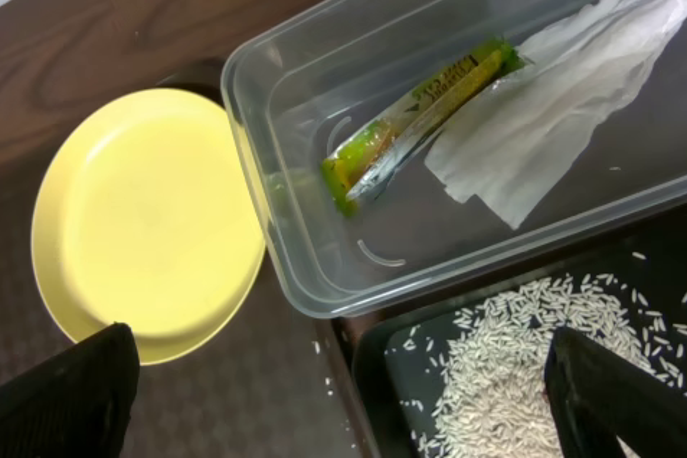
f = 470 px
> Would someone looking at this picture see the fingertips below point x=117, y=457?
no
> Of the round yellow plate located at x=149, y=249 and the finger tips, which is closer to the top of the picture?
the round yellow plate located at x=149, y=249
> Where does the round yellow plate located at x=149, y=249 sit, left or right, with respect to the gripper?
left
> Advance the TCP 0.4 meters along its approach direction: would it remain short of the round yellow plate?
no
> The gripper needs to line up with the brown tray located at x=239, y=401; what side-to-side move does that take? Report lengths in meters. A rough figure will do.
0.06 meters left
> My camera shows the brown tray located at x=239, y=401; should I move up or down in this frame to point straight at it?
down
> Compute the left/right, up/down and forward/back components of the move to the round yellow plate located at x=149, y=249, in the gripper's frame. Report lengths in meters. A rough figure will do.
0.13 meters left, 0.10 meters down, 0.21 meters forward
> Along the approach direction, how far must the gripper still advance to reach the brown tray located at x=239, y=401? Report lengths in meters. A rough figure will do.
0.14 meters
